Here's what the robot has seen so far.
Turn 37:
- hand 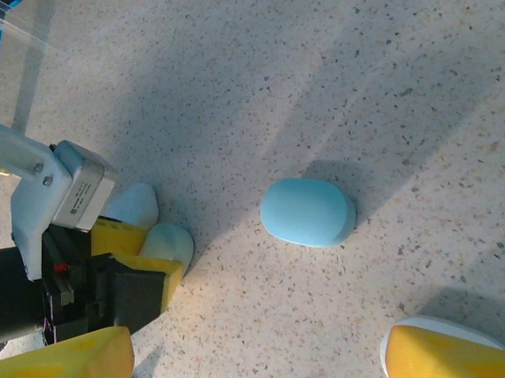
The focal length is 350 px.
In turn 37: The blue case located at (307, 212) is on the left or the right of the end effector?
right
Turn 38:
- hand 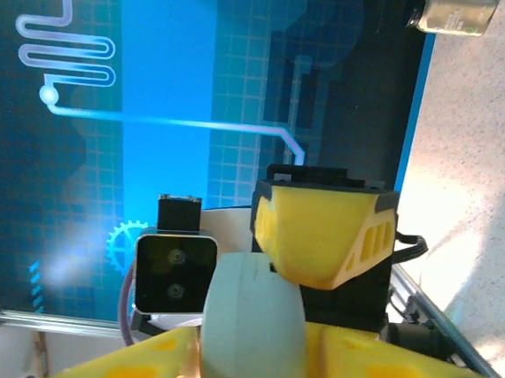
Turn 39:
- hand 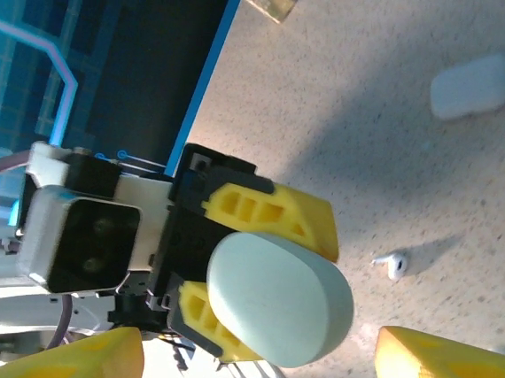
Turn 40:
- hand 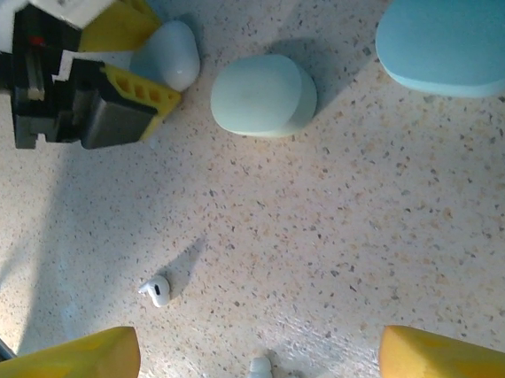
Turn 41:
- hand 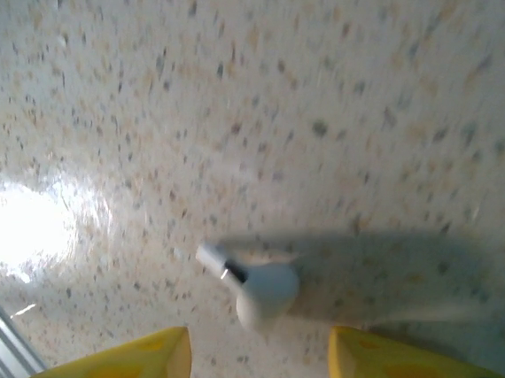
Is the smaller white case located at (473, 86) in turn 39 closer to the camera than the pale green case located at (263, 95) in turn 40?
no
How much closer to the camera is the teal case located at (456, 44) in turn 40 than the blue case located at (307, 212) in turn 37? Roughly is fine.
81 millimeters
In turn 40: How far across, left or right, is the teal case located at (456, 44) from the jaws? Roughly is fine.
73 millimeters right
